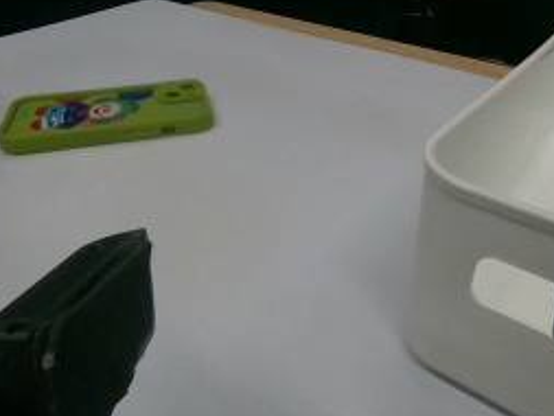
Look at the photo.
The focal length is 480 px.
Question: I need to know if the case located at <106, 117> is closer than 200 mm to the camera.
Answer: no

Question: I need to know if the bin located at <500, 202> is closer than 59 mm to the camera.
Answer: no

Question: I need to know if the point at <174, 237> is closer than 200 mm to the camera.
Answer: no

